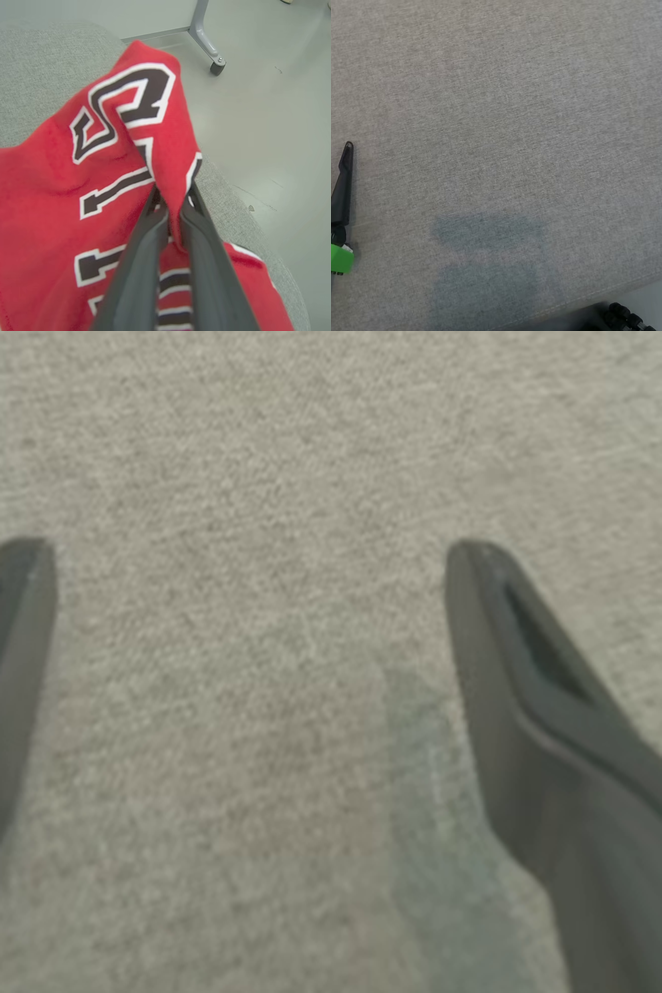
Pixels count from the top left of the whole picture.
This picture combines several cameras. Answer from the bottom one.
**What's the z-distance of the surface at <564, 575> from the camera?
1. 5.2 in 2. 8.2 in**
1.

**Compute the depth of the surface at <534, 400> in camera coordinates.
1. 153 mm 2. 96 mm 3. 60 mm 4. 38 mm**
1.

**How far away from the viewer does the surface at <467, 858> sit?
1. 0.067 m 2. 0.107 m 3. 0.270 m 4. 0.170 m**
2.

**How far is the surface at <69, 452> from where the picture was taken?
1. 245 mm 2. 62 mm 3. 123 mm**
3.

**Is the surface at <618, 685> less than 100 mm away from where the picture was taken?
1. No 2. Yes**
1.

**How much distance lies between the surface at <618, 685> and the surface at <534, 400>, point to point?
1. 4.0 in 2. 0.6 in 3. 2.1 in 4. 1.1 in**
3.

